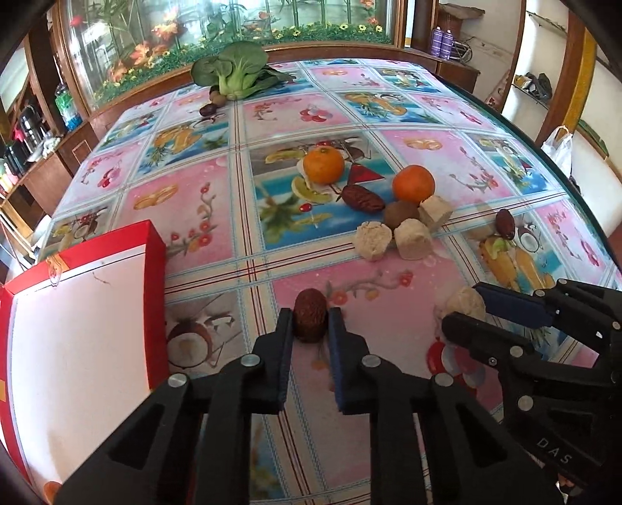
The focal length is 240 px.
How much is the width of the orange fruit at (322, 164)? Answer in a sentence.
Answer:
The orange fruit at (322, 164) measures 3.0 centimeters across.
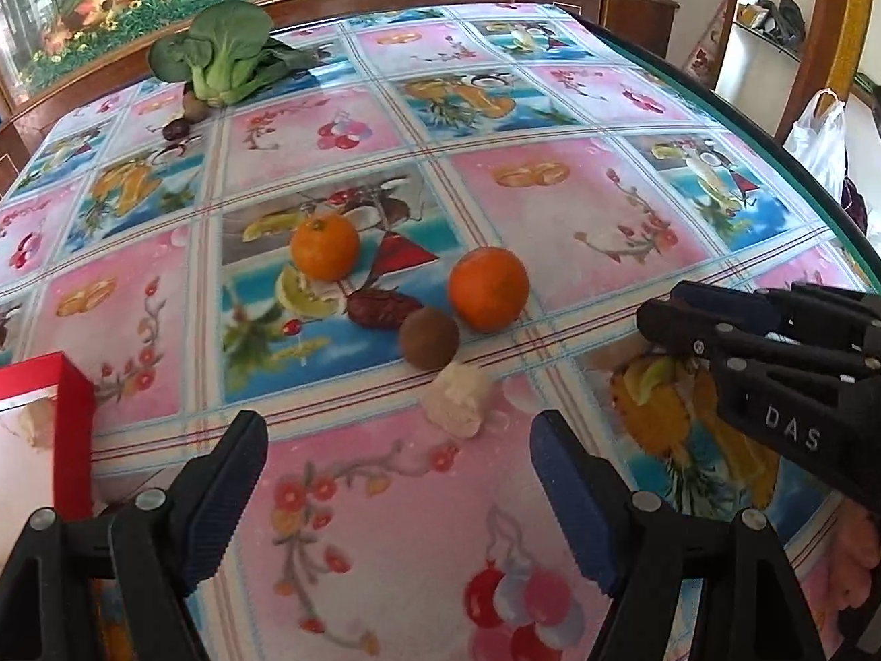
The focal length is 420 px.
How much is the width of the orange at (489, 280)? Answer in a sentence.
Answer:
The orange at (489, 280) measures 3.1 centimeters across.
